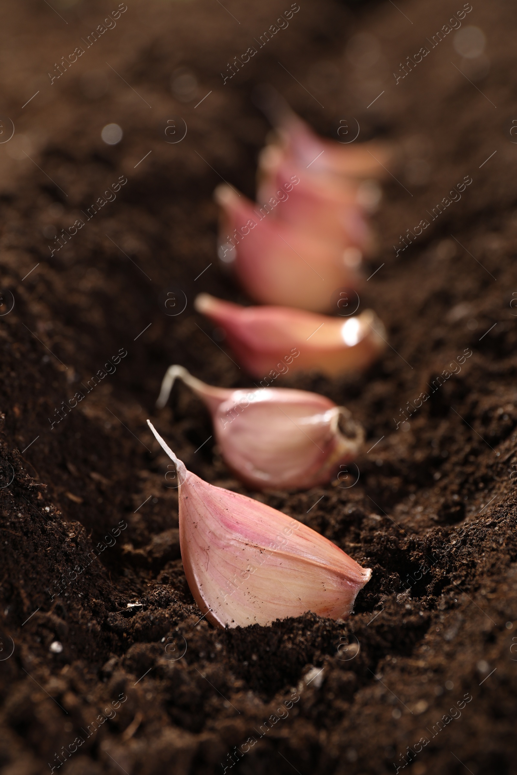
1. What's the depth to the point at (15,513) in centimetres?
10.0cm
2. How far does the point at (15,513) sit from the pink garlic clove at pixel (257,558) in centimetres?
3.3cm
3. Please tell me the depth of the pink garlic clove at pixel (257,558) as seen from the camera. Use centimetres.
10.0cm
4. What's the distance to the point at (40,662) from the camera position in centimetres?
8.9cm
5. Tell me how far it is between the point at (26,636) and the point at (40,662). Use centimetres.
0.4cm
